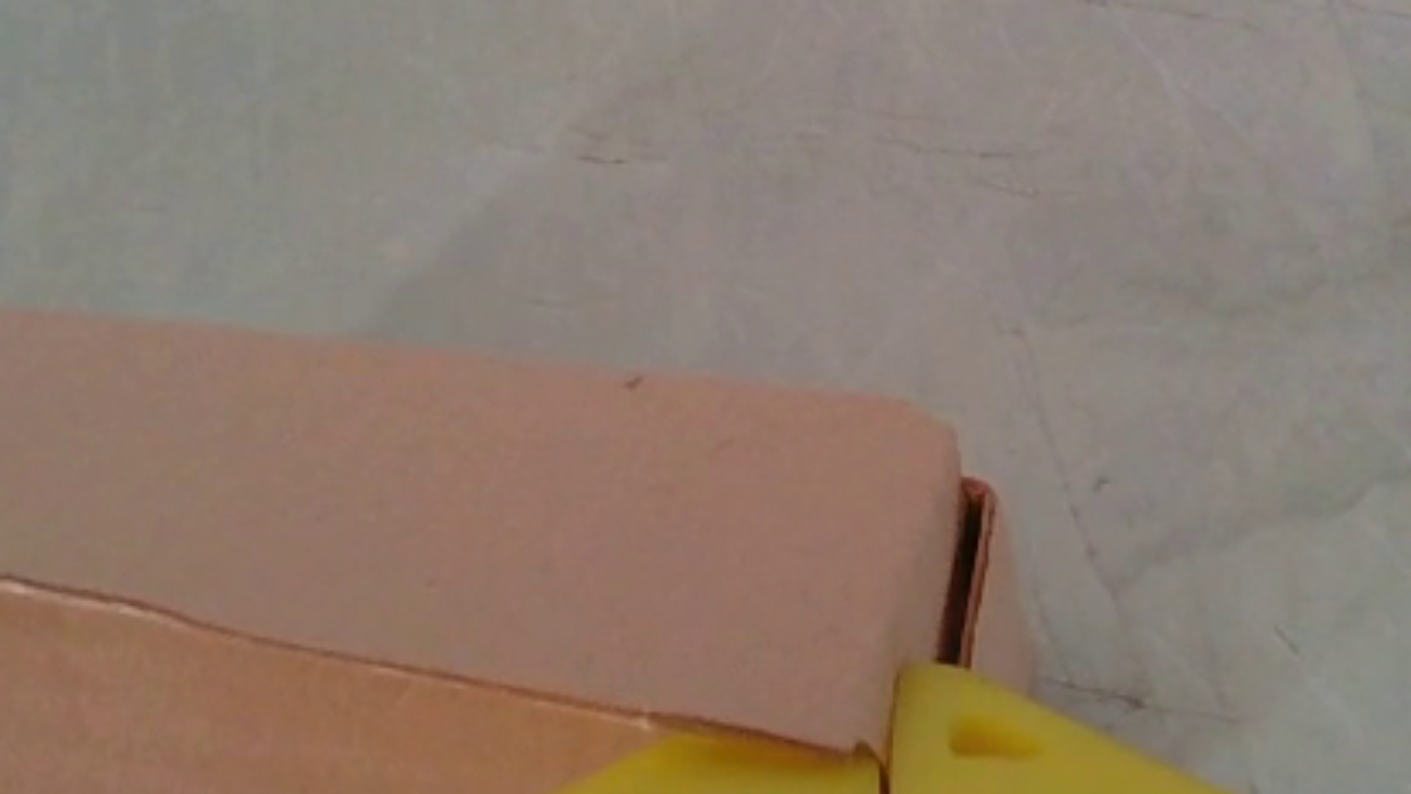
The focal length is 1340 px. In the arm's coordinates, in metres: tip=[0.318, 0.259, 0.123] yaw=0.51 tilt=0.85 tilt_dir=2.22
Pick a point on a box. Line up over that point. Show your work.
Box: pixel (185, 615)
Where the gripper would land: (1005, 759)
Gap right in the image ≈ -0.046 m
Gap up in the image ≈ 0.008 m
Image right, in the arm's axes = (cos(yaw), sin(yaw)) = (cos(0.51), sin(0.51)) = (0.873, 0.488)
Image up, in the arm's axes = (-sin(yaw), cos(yaw)) = (-0.488, 0.873)
Move = gap right × image right + gap up × image up = -0.046 × (0.873, 0.488) + 0.008 × (-0.488, 0.873) = (-0.044, -0.015) m
New position = tip + move = (0.318, 0.259) + (-0.044, -0.015) = (0.274, 0.244) m
Distance to move = √((-0.044)² + (-0.015)²) = 0.046 m
Already lined up (within 0.02 m)? 0.046 ≥ 0.02, so no
